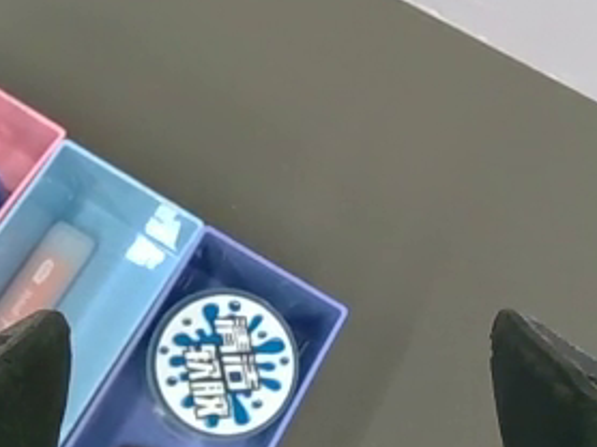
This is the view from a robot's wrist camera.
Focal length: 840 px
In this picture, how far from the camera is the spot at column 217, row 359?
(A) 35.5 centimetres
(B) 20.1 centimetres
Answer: (A)
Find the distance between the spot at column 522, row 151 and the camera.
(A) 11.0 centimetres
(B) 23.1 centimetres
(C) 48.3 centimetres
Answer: (C)
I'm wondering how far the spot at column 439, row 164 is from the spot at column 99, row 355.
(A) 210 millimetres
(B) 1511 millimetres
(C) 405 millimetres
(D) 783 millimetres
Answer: (A)
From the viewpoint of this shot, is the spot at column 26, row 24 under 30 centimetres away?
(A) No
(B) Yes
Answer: (A)
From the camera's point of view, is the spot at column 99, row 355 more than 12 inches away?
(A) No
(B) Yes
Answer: (B)
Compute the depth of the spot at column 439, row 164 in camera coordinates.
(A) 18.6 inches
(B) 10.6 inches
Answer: (A)
